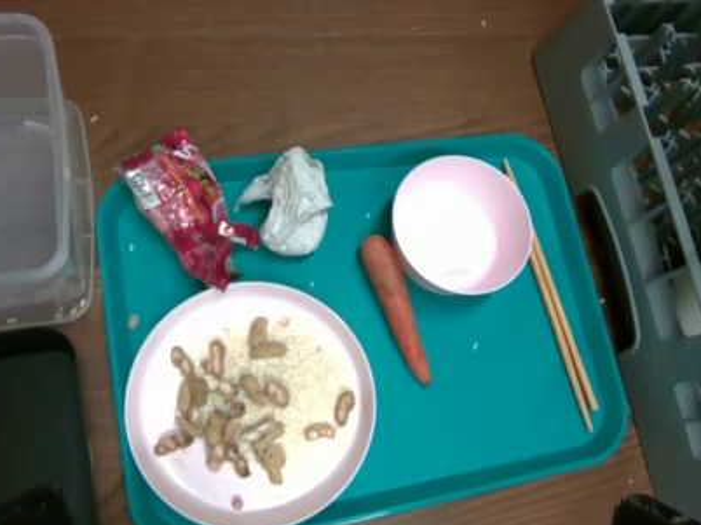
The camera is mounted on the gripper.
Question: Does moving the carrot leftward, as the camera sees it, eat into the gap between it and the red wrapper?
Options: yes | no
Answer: yes

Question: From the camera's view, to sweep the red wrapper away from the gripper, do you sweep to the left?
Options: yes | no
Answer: yes

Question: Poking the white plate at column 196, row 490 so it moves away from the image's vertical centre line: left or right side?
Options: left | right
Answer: right

